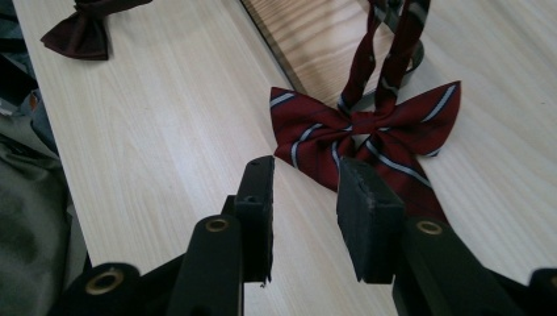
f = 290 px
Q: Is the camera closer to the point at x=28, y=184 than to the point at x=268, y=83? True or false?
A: false
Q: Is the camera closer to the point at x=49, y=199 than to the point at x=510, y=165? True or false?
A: false
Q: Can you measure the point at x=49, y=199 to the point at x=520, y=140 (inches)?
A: 18.7in
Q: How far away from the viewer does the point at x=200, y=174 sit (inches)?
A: 9.9in
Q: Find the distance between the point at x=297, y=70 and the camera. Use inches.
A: 9.7in
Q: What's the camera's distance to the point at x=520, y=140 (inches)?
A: 8.5in
